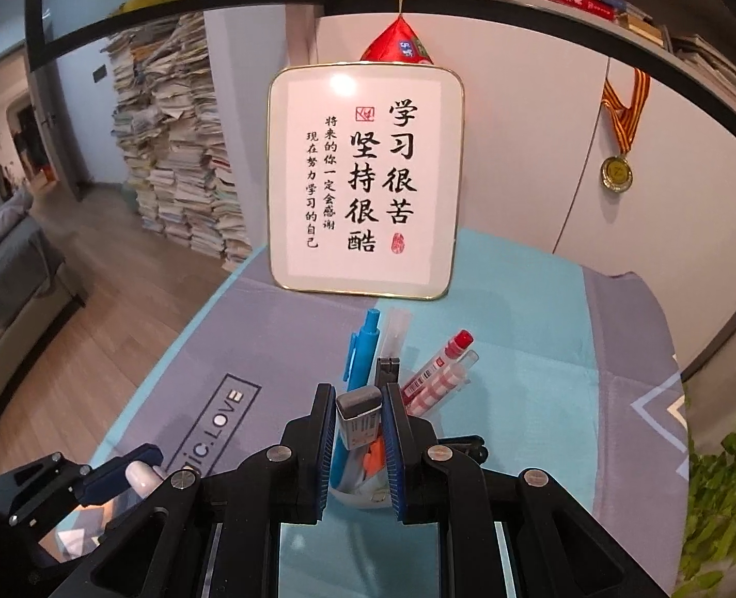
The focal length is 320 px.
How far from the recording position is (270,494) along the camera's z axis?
61mm

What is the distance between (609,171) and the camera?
1.304 ft

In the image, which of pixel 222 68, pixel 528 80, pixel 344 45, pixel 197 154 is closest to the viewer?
pixel 528 80

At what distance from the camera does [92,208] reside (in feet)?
5.656

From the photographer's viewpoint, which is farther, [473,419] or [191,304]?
[191,304]

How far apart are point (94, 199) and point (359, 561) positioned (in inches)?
118.92

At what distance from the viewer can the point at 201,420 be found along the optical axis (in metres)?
0.238

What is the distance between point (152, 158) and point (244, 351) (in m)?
1.224

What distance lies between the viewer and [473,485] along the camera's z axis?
0.065 m

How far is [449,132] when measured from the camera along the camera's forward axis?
269 millimetres

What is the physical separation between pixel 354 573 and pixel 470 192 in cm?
61.0

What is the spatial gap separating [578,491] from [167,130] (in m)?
1.348

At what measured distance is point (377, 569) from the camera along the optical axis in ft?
0.532

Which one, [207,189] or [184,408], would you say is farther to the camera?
[207,189]

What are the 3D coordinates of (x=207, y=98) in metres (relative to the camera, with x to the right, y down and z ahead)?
(-0.436, -0.562, 0.672)

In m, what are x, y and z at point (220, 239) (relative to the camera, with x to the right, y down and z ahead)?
(-0.563, -0.233, 1.113)

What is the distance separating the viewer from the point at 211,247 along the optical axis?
118.3cm

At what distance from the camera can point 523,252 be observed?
399mm

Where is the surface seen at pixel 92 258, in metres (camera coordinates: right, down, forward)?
(-1.528, -0.242, 1.267)

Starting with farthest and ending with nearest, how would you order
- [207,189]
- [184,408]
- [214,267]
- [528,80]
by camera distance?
[214,267], [207,189], [528,80], [184,408]

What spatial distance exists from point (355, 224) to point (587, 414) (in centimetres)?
29.8

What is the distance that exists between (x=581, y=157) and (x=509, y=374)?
422mm

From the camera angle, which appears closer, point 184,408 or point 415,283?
point 184,408
